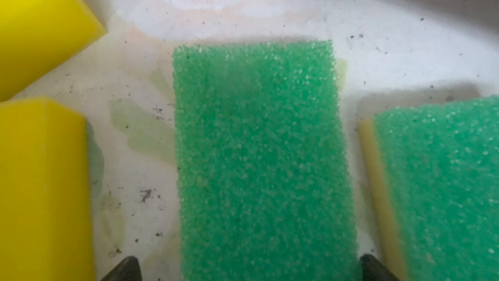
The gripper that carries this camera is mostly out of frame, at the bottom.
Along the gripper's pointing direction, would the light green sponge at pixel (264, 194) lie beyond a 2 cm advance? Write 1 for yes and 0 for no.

0

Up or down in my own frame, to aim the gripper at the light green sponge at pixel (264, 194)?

up

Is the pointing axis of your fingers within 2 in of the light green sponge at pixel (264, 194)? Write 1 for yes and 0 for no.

1

